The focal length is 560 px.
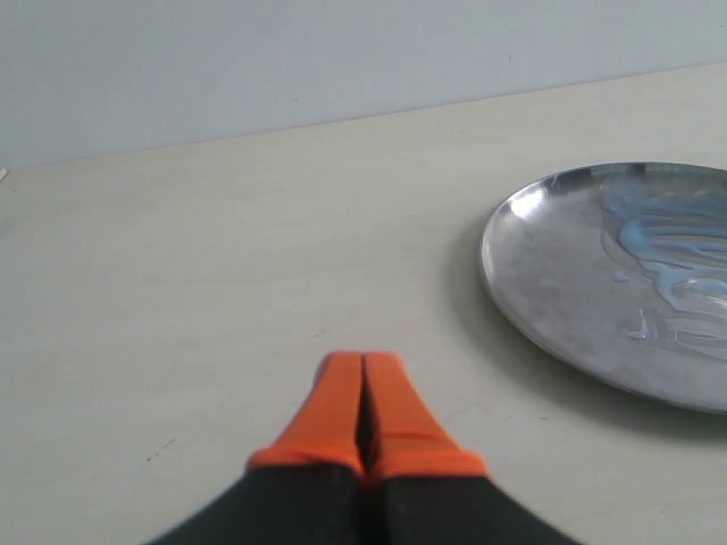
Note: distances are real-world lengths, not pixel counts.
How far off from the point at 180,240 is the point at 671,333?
15.11 inches

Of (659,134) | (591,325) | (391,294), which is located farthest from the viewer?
(659,134)

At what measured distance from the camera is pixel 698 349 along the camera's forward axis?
329 millimetres

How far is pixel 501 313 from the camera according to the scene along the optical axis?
1.223ft

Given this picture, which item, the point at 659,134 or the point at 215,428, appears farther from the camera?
the point at 659,134

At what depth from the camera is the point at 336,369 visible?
10.6 cm

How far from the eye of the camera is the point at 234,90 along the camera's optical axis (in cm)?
63.1

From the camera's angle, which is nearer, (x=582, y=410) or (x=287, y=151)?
(x=582, y=410)

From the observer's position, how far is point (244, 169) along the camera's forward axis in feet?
1.936

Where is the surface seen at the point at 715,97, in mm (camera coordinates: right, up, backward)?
(369, 156, -590)

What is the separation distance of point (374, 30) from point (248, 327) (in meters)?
0.374

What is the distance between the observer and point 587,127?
1.884 feet

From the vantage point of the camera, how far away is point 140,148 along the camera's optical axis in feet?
2.172

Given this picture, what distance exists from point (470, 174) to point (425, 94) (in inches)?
6.79

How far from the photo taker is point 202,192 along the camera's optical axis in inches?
22.08

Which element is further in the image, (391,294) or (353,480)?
(391,294)

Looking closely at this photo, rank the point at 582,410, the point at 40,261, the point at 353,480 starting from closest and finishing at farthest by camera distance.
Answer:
the point at 353,480, the point at 582,410, the point at 40,261

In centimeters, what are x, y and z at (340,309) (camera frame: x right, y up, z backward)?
(-1.5, -4.4, -39.6)

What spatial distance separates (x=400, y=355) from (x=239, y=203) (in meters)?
0.254

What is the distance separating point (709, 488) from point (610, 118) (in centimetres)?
41.4

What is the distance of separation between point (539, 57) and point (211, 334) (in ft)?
1.595

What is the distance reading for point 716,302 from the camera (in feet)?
1.170

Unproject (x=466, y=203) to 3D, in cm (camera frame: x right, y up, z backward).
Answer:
(9.1, 3.8, -48.8)
